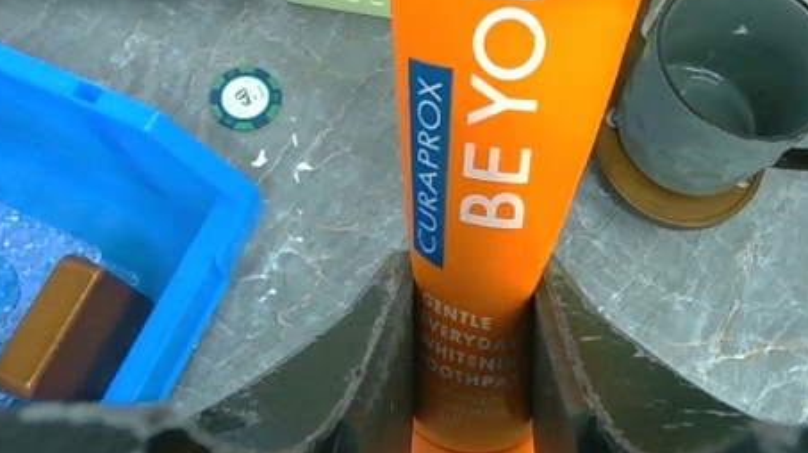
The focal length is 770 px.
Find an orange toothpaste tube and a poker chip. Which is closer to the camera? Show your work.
Orange toothpaste tube: at (484, 81), depth ≈ 10.4 cm
Poker chip: at (247, 97), depth ≈ 44.3 cm
Compare the depths: 10.4 < 44.3
Closer to the camera: orange toothpaste tube
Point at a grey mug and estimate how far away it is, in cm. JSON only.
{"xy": [732, 81], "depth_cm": 43.8}
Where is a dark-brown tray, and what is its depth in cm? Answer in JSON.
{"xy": [662, 204], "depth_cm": 42.2}
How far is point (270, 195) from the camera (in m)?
0.428
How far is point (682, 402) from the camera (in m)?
0.077
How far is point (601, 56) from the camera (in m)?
0.108
